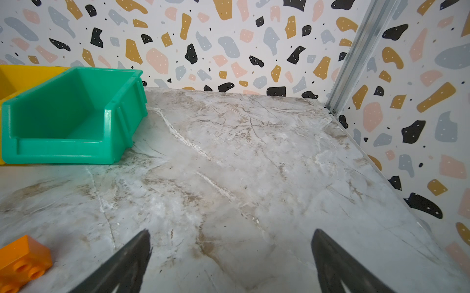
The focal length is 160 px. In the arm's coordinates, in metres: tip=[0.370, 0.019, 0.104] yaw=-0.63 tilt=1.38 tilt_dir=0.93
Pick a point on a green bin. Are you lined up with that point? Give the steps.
Green bin: pixel (72, 121)
Where the gripper would land if lowered vertically: (224, 288)
Gap right in the picture ≈ -0.276 m
Gap up in the picture ≈ 0.205 m
Picture right, in the arm's axes = (cos(yaw), sin(yaw)) = (cos(-0.63), sin(-0.63)) = (0.808, -0.589)
Picture up, in the arm's axes = (-sin(yaw), cos(yaw)) = (0.589, 0.808)
Move = gap right · picture right + gap up · picture up = -0.276 · (0.808, -0.589) + 0.205 · (0.589, 0.808) = (-0.102, 0.328) m
Target = tip + move = (0.370, 0.019) + (-0.102, 0.328) = (0.268, 0.347) m
Distance to move = √((-0.102)² + 0.328²) = 0.343 m
Lined up (within 0.02 m)? 0.343 ≥ 0.02, so no
